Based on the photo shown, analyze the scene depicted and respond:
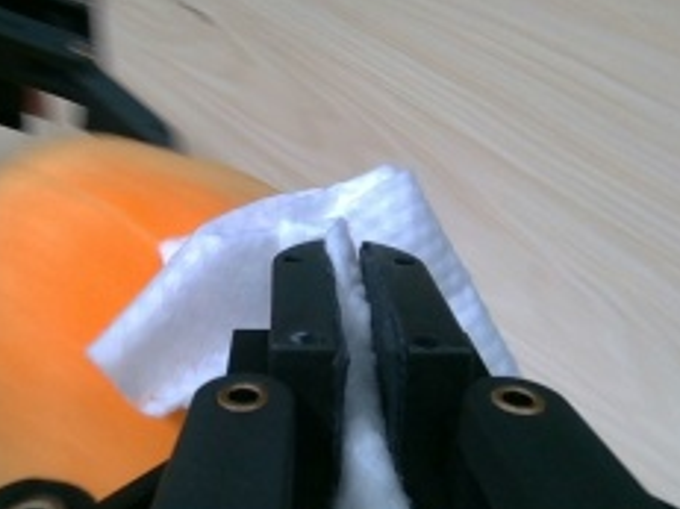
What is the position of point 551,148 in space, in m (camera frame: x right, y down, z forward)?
(0.092, -0.046, 0.289)

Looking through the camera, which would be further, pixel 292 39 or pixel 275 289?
pixel 292 39

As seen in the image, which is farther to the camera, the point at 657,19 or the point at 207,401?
the point at 657,19

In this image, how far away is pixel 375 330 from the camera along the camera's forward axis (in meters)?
0.098

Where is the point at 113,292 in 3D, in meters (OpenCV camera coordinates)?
(-0.042, 0.007, 0.115)

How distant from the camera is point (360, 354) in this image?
0.319 feet

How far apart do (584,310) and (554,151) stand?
0.084 m

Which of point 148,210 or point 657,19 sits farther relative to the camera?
point 657,19

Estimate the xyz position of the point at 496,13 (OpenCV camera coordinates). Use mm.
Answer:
(86, -135, 365)

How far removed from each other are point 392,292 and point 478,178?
0.658 feet

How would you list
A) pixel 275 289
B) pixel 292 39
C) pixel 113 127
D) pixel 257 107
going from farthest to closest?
1. pixel 292 39
2. pixel 257 107
3. pixel 113 127
4. pixel 275 289

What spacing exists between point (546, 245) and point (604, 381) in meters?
0.059

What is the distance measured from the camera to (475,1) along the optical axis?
1.229ft

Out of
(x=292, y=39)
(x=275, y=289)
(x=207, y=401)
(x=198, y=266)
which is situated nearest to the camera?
(x=207, y=401)

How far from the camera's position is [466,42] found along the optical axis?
1.147 ft

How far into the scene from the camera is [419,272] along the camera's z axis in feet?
0.322

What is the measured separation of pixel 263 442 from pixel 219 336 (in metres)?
0.055

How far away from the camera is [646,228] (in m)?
0.256

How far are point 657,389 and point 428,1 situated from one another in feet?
0.851

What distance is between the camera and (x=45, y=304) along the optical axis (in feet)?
0.372

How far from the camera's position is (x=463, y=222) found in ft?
0.877

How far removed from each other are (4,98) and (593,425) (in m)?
0.216

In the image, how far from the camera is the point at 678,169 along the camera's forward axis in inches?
10.78
